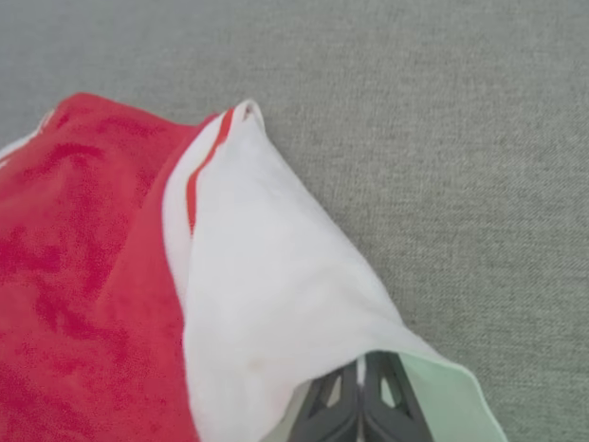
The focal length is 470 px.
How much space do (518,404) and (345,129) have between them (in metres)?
0.11

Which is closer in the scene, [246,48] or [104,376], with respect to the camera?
[104,376]

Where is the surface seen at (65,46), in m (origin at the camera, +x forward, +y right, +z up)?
(0.253, -0.112, 0.086)

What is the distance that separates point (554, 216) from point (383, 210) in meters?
0.06

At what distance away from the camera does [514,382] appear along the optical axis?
12.1 centimetres

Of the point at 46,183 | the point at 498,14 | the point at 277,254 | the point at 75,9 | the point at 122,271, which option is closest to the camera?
the point at 277,254

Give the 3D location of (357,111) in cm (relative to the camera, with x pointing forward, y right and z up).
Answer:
(18.4, 2.4, 4.2)

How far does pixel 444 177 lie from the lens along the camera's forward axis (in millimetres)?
160

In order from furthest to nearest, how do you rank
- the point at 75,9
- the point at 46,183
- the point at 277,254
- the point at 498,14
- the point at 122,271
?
the point at 75,9
the point at 498,14
the point at 46,183
the point at 122,271
the point at 277,254

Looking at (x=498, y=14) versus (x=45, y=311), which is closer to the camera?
(x=45, y=311)

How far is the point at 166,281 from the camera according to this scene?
0.15 meters

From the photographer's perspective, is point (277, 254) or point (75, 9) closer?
point (277, 254)

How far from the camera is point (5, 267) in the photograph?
0.16 metres

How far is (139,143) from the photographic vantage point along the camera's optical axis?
0.594 ft

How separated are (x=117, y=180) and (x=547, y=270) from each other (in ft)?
0.48

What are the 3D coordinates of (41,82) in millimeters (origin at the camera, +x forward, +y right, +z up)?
(237, -116, 64)

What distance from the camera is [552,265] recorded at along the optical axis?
5.32 inches

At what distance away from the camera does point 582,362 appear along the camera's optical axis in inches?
4.69

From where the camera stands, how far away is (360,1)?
0.743 feet

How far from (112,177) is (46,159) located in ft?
0.09

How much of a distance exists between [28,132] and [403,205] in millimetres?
164

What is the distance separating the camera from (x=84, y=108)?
187mm

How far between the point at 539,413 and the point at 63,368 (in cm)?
13.6
